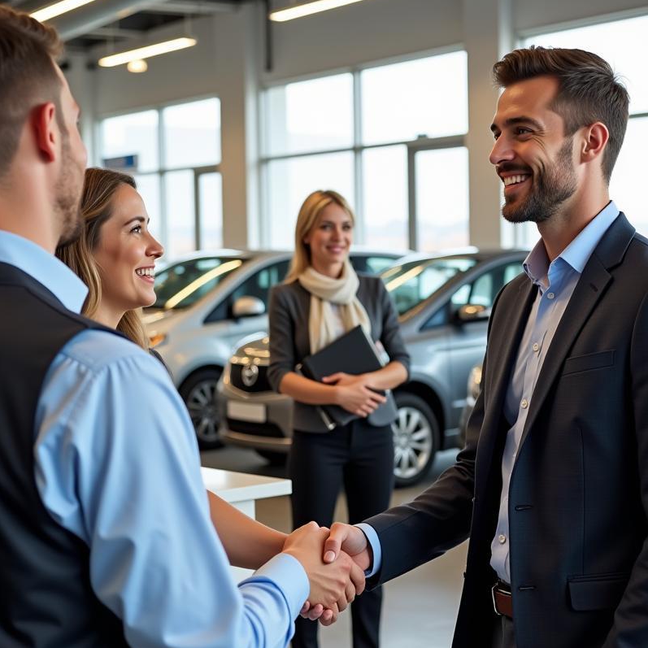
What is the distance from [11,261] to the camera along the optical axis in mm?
1377

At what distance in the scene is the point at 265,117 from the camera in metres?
17.1

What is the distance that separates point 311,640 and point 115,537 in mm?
2895

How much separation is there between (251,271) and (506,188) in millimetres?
7380

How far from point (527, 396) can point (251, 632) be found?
2.71 ft

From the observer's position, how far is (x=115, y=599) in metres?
1.30

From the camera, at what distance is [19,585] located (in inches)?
50.5

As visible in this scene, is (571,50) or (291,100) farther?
(291,100)

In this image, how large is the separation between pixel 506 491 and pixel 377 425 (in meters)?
2.19

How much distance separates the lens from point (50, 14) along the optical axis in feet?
48.3

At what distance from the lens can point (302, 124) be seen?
16743 millimetres

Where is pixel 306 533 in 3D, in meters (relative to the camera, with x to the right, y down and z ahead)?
(-0.03, 0.36, 2.00)

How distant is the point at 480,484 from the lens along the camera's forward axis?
83.8 inches

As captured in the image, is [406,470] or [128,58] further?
[128,58]

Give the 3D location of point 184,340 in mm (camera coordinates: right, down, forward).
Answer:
(-1072, 126, 9140)

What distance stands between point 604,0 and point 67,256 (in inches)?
425

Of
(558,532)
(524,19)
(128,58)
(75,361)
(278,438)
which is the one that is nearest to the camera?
(75,361)

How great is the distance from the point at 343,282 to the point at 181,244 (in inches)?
589

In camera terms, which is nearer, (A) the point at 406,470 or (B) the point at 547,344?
(B) the point at 547,344

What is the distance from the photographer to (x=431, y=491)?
240 centimetres

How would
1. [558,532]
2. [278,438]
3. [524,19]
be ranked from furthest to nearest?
[524,19]
[278,438]
[558,532]

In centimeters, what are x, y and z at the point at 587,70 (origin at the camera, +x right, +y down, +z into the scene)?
(47, -45, 212)

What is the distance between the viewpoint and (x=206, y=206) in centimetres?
1845
